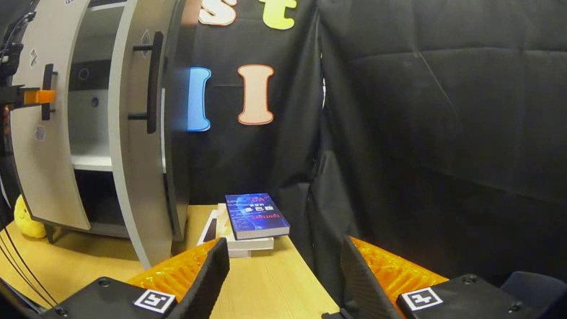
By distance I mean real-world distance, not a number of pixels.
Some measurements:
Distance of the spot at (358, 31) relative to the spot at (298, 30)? 32.3 cm
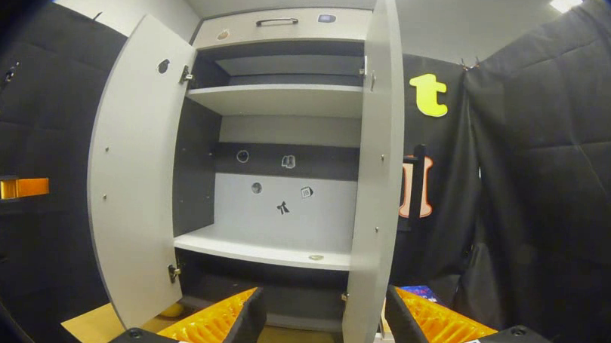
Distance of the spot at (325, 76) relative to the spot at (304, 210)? 48.7 cm
